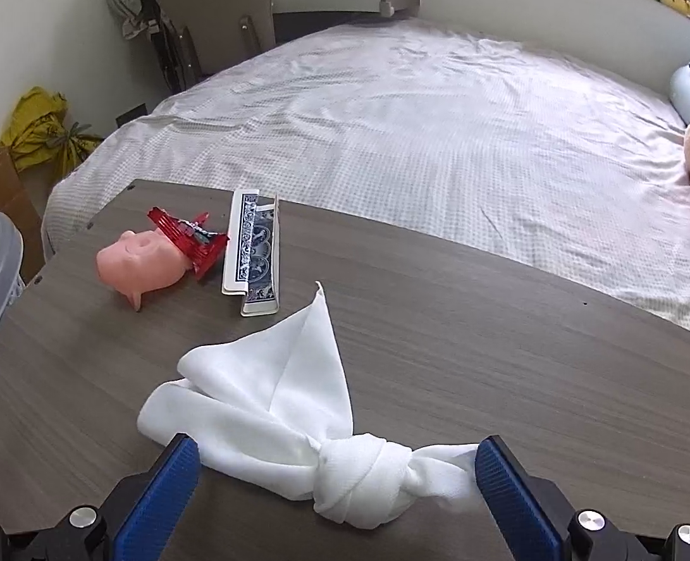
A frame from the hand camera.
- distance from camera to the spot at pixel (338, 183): 412mm.
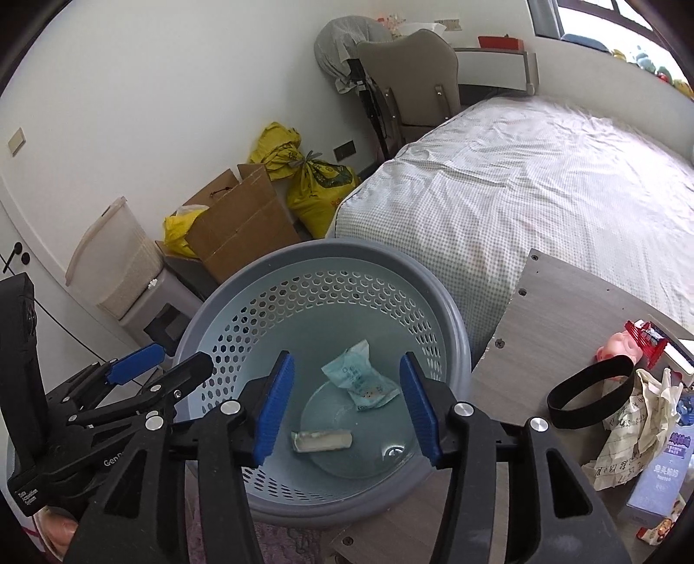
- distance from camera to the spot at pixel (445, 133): 679mm.
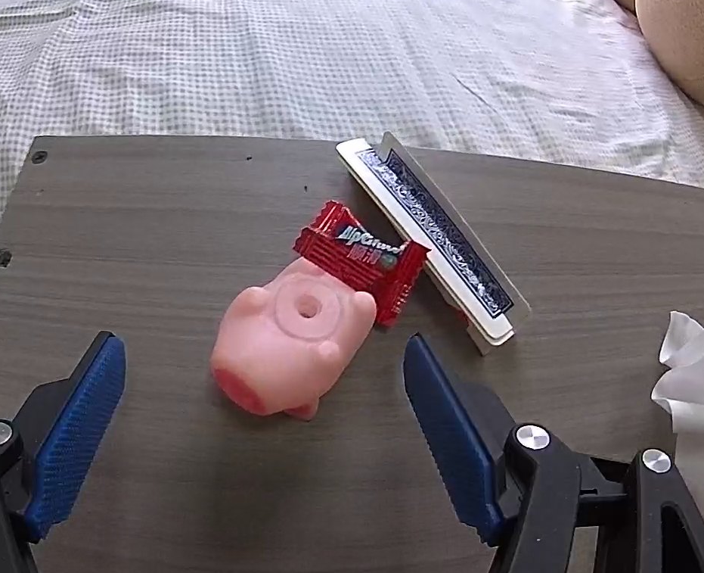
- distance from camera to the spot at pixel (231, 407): 128mm.
